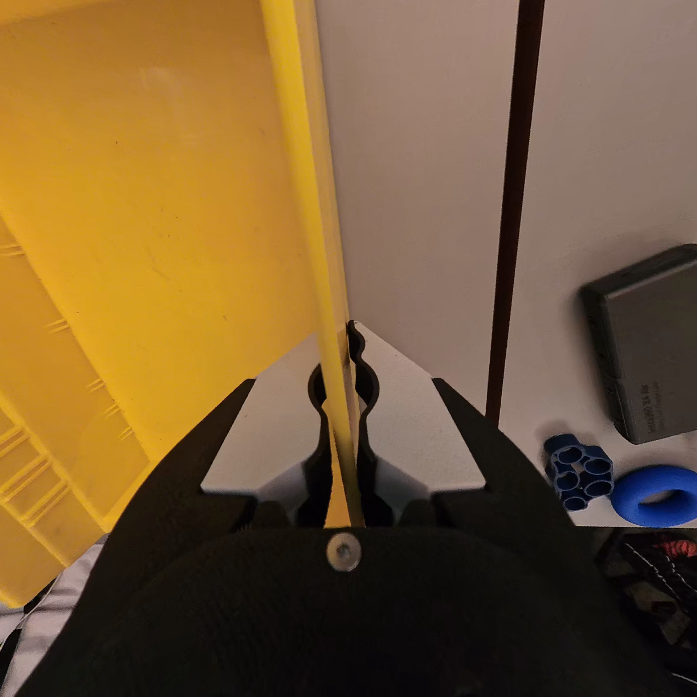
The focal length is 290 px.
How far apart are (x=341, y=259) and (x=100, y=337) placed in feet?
0.567

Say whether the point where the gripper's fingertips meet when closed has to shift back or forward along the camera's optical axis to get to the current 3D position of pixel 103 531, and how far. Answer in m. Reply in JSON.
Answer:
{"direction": "forward", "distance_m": 0.061}

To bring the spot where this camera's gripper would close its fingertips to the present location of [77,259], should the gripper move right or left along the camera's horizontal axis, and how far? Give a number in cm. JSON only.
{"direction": "left", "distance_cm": 15.7}

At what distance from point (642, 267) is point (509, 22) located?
14.2 centimetres

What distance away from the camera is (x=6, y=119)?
141 millimetres

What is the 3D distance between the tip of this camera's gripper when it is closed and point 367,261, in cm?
3.6

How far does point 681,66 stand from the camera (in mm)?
130

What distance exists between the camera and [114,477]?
0.715 ft

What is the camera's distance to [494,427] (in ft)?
0.257

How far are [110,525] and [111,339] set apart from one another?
140 mm

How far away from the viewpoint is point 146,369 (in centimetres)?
20.3

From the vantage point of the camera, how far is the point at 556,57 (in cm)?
13.3

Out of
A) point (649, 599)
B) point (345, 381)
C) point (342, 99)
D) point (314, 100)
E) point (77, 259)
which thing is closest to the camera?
point (314, 100)

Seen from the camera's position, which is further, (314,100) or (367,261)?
(367,261)

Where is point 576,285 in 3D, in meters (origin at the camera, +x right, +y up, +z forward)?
(0.142, 0.039, 0.182)

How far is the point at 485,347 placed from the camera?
0.174 meters

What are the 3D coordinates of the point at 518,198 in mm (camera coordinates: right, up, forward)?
(95, 84, 163)

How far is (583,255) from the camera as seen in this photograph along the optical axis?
0.173 m

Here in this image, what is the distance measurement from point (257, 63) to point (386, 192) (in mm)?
75

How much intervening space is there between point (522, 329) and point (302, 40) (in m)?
0.196

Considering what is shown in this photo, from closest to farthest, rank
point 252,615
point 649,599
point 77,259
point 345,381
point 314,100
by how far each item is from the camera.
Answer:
1. point 252,615
2. point 314,100
3. point 345,381
4. point 77,259
5. point 649,599

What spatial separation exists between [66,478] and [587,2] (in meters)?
0.372

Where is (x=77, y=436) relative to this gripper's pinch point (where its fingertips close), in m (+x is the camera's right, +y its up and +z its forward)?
(-0.179, -0.072, 0.042)

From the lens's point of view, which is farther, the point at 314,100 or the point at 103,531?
the point at 103,531

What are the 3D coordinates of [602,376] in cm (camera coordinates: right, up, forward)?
(17.7, -2.0, 20.4)

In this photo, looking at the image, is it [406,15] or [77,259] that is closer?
[406,15]

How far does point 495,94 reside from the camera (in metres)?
0.120
